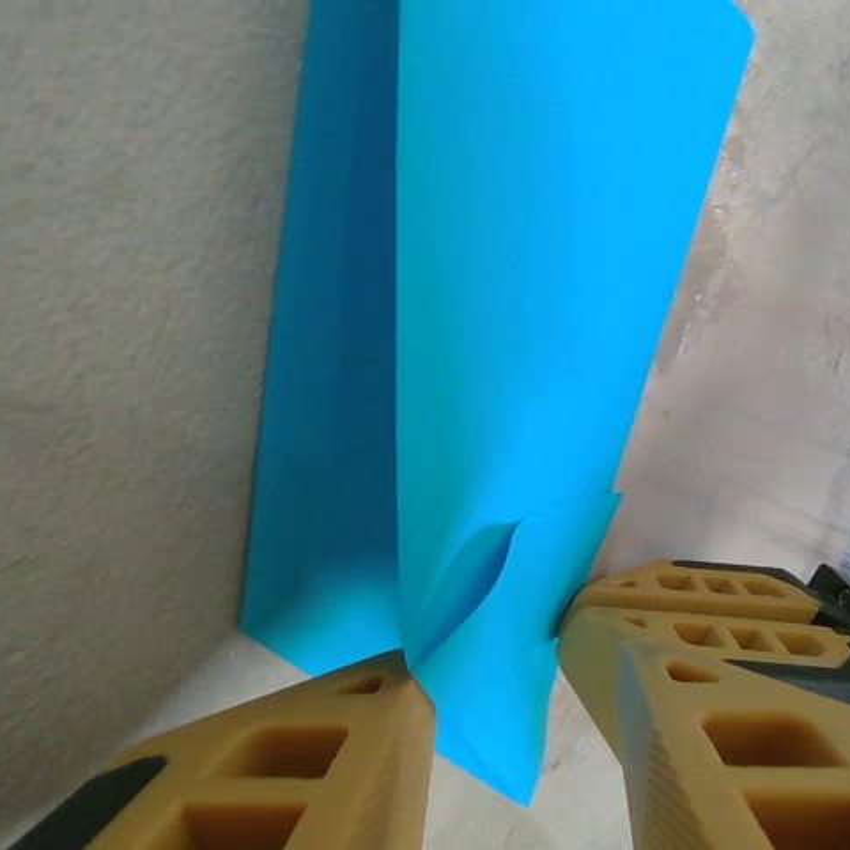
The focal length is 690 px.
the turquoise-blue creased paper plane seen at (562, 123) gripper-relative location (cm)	0.6 right; 6.7 up; 4.2 forward
